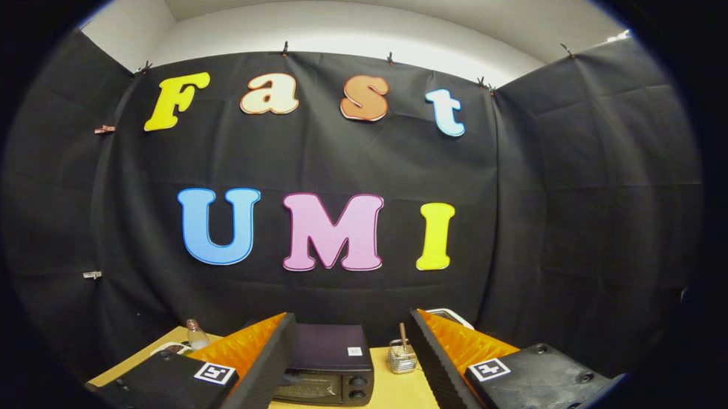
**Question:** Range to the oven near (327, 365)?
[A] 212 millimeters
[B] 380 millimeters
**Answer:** B

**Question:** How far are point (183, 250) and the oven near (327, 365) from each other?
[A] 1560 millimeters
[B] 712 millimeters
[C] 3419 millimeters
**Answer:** B

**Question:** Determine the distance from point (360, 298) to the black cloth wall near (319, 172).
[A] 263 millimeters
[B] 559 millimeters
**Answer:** B

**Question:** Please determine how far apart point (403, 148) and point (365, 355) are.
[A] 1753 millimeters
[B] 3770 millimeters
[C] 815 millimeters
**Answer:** C

